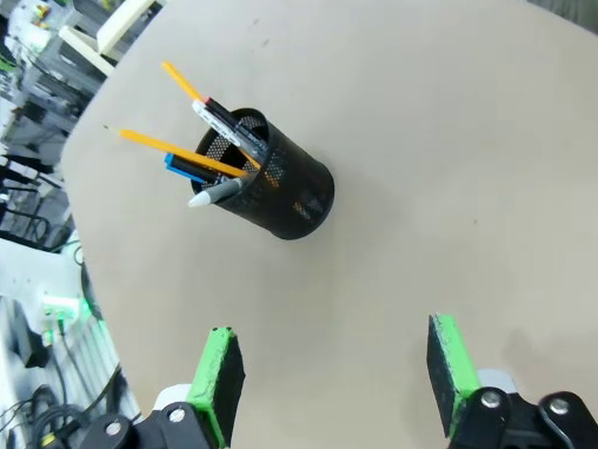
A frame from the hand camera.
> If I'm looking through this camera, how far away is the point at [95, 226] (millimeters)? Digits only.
597
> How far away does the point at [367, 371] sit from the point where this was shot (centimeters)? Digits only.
31.2
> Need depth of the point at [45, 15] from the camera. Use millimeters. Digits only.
2047
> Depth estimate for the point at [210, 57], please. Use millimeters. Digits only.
564
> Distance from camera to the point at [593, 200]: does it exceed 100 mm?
yes
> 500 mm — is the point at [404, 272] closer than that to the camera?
yes
